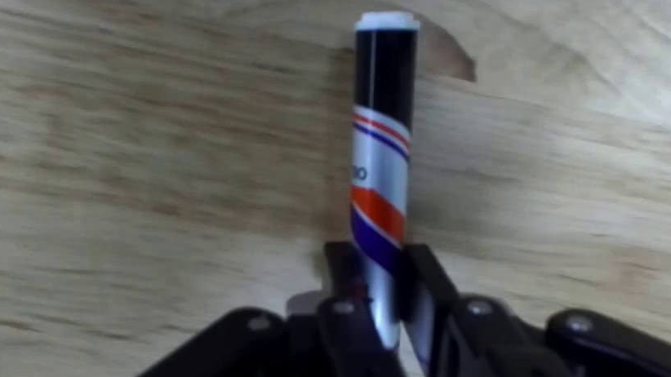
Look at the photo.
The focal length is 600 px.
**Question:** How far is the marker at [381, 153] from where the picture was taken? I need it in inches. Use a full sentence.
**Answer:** From the viewpoint of this photo, the marker at [381, 153] is 6.3 inches away.

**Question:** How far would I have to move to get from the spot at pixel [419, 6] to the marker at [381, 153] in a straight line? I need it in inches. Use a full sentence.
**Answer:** From the spot at pixel [419, 6] to the marker at [381, 153] it is 1.8 inches.

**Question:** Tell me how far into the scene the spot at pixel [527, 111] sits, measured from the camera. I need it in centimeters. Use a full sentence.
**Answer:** The z-distance from the camera to the spot at pixel [527, 111] is 18.4 centimeters.

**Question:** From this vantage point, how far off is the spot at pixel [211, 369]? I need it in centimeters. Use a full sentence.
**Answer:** The spot at pixel [211, 369] appears at a camera distance of 10.3 centimeters.

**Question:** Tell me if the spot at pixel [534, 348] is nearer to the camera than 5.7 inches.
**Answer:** yes

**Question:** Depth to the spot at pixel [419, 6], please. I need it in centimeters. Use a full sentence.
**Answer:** The spot at pixel [419, 6] lies at roughly 17.3 centimeters from the camera.

